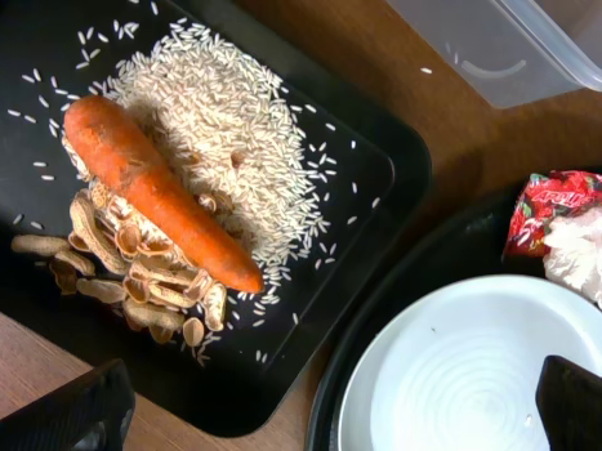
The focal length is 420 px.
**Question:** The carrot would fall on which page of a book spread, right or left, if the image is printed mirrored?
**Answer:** right

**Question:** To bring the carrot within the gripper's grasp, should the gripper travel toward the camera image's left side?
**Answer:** yes

